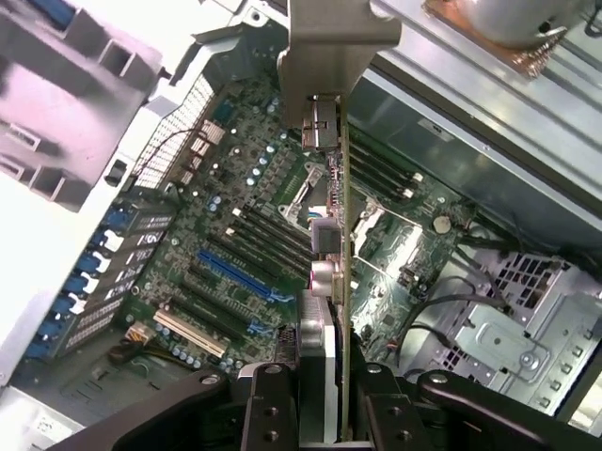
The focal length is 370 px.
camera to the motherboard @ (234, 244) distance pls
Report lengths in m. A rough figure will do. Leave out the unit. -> 0.41
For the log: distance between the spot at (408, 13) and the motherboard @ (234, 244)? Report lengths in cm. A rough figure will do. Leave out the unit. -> 33
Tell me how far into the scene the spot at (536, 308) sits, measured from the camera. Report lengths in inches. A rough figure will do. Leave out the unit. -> 13
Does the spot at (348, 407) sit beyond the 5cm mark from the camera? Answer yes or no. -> yes
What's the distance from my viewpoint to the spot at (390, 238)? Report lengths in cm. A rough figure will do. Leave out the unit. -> 41
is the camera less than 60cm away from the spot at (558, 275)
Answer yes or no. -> yes
